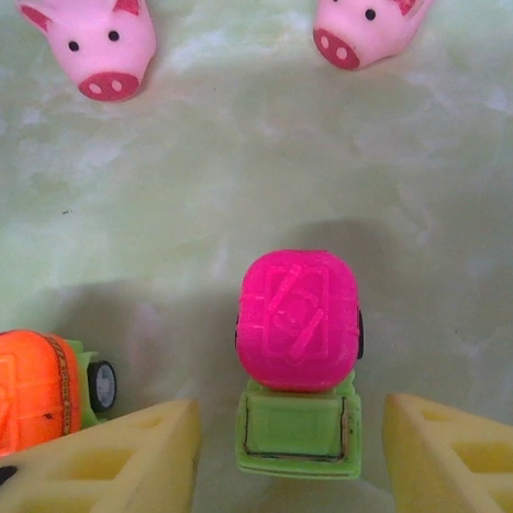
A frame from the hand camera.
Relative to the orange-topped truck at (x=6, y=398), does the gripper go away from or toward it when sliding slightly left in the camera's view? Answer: toward
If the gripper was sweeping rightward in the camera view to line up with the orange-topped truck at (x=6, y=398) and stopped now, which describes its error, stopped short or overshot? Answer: overshot
